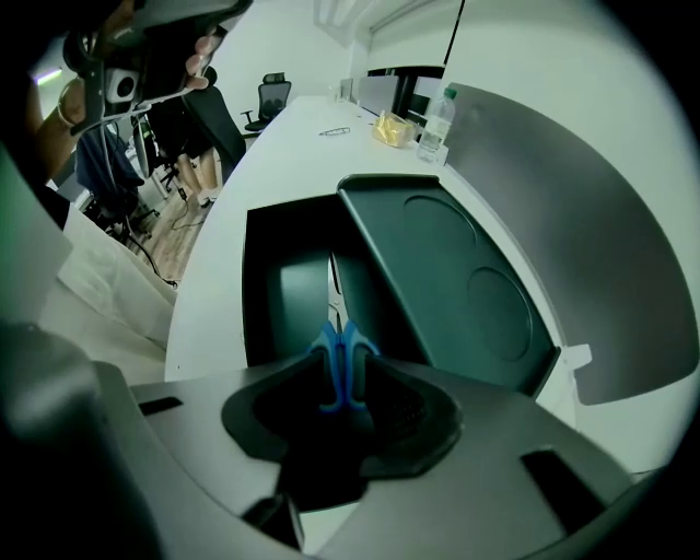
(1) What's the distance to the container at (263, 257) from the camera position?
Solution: 18.1 cm
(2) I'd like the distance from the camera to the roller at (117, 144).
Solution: not in view
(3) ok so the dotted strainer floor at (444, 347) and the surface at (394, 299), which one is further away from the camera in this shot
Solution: no dotted strainer floor in this image
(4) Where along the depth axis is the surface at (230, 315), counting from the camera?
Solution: 15.2 cm
